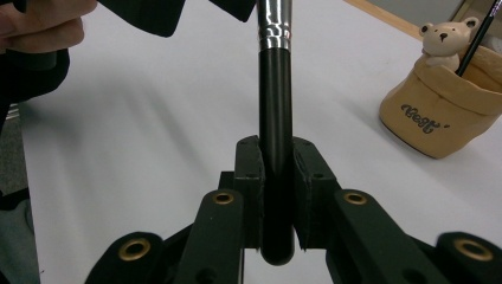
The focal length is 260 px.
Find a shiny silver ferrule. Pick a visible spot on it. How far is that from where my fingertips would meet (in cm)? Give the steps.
Where the fingertips would meet: pixel (270, 156), depth ~ 11.2 cm
Shiny silver ferrule: pixel (272, 28), depth ~ 7.9 cm
Forward = object depth - fingertip depth = 7.9 - 11.2 = -3.3 cm
Right of the fingertips ~ -0.2 cm
Down from the fingertips ~ -4.1 cm
Distance = sqrt(forward**2 + right**2 + down**2) = sqrt((-3.3)**2 + (-0.2)**2 + (-4.1)**2) = 5.3 cm
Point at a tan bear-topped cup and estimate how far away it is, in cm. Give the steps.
Location: (442, 108)
Edge pixels: (414, 65), (487, 129)
Size in pixels = sqrt((487 - 414)**2 + (129 - 65)**2) = 97 px
True size ~ 7.6 cm
Depth = focal length * true size / size in pixels = 260 * 7.6 / 97 = 20.4 cm
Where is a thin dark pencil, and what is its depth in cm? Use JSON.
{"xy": [488, 19], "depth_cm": 21.2}
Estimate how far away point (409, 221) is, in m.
0.194
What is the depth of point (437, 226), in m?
0.193
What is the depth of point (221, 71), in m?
0.299
